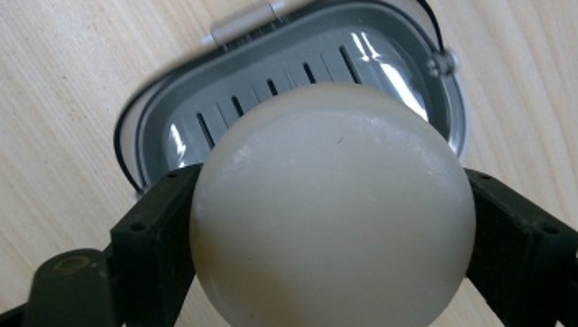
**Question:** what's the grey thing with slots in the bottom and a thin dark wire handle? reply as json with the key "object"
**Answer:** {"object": "small basket or tray"}

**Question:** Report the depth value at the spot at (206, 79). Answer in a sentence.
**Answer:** From where the picture was taken, the spot at (206, 79) is about 17.0 centimetres away.

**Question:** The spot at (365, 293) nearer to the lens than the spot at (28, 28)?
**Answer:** yes

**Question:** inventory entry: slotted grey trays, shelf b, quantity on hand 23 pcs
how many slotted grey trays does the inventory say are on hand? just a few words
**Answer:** 23 pcs

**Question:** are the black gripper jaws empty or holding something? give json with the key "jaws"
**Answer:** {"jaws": "holding something"}

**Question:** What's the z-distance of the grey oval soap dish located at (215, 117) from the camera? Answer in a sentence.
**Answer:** Looking through the camera, the grey oval soap dish located at (215, 117) is about 17.4 centimetres away.

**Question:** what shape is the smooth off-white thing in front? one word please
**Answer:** round

